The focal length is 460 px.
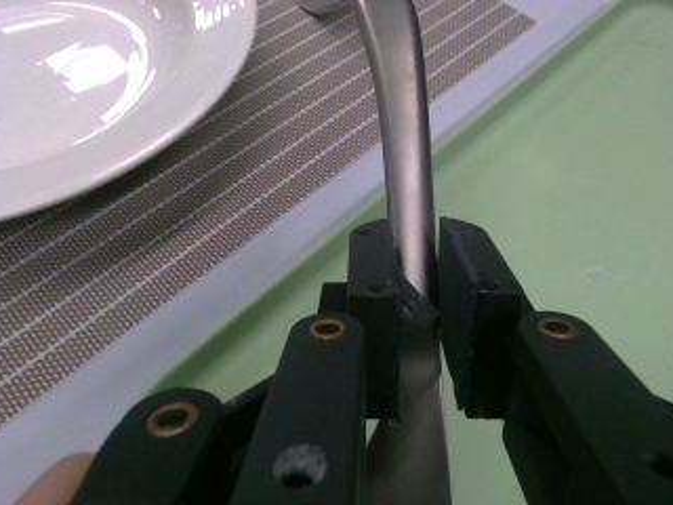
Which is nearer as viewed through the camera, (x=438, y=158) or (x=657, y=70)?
(x=438, y=158)

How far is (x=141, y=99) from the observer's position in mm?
208

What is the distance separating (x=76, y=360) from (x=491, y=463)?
5.58 inches

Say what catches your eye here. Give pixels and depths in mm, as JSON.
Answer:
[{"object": "utensil", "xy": [409, 158], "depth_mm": 99}]

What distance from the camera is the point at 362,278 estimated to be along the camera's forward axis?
0.081m

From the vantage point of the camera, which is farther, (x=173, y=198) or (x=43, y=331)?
(x=173, y=198)

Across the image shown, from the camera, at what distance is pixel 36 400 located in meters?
0.154

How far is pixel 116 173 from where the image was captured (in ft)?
0.512

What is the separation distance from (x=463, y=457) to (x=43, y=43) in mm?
263

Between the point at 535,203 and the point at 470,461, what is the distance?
0.110 meters

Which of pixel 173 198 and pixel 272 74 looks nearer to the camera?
pixel 173 198

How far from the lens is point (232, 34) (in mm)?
196

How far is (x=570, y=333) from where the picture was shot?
2.74 inches

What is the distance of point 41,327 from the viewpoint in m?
0.167

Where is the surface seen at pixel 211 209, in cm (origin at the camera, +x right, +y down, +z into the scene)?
(-5.1, -1.8, 19.2)

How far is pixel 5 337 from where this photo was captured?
0.540ft

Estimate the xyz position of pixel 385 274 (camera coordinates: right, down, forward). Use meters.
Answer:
(0.009, 0.004, 0.082)

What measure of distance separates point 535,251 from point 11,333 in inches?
7.70
